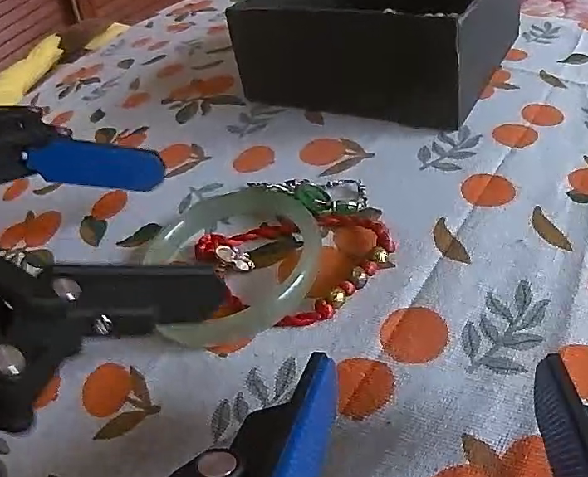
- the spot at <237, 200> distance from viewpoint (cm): 22
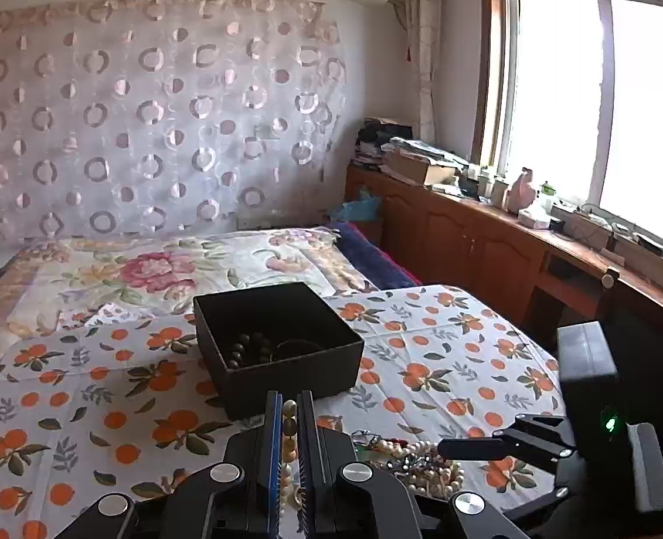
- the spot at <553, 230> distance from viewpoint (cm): 146
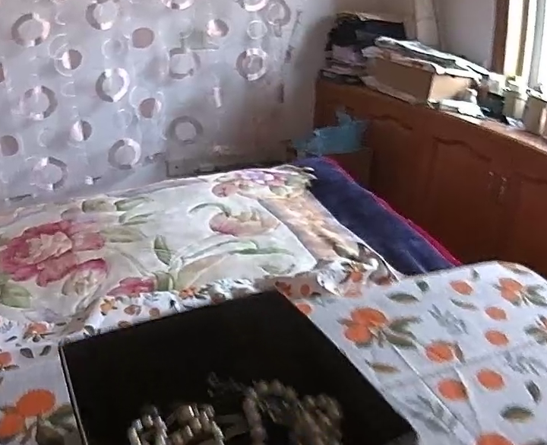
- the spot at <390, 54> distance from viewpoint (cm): 177
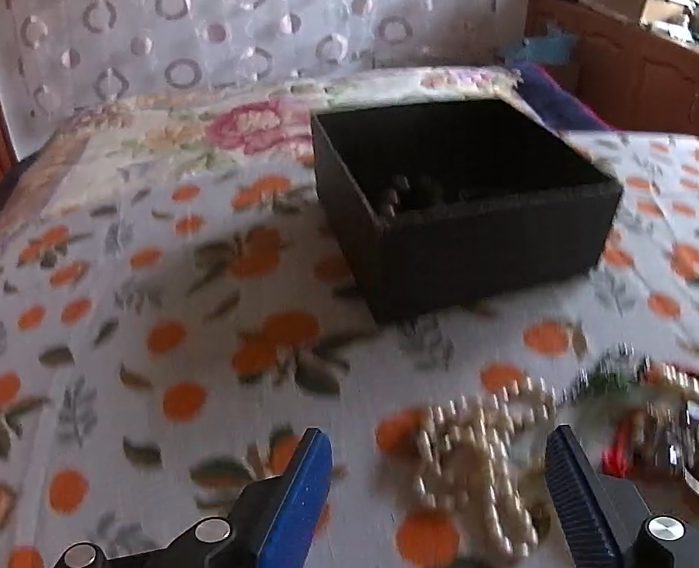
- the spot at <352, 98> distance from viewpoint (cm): 116
